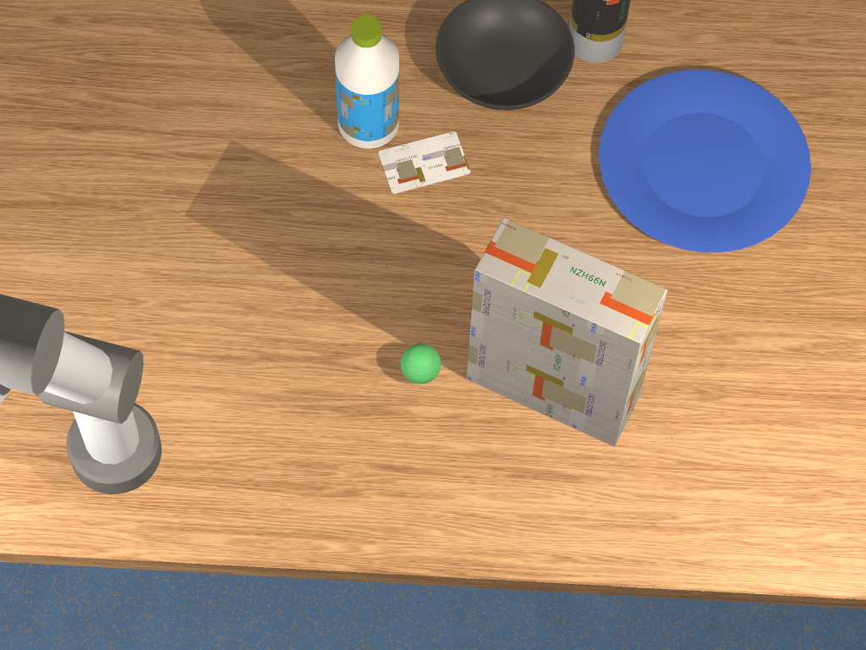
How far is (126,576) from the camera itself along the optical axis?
9.415ft

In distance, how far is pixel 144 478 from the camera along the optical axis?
1.96m

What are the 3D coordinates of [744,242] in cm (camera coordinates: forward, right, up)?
(208.1, 31.8, 8.4)

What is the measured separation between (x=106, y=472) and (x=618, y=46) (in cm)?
71.5

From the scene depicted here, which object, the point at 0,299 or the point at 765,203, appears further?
the point at 765,203

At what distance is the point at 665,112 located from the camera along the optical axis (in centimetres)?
215.6

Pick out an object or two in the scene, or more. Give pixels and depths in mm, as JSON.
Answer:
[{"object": "card", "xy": [424, 162], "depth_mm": 2131}, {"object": "box", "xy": [561, 331], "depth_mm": 1834}]

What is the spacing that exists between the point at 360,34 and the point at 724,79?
1.377 ft

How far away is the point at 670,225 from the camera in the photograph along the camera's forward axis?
6.860 ft

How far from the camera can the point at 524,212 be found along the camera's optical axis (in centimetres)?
210.8

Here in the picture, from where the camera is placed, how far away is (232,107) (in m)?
2.16

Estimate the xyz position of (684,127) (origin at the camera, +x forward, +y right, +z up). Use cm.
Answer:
(215.2, 26.6, 20.9)

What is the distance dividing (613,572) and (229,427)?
15.72 inches

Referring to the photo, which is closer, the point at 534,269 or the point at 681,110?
the point at 534,269

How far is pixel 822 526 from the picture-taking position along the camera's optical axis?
1961mm

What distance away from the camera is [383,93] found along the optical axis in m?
2.05

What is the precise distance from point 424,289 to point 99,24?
0.48m

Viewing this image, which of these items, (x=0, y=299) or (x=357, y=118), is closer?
(x=0, y=299)
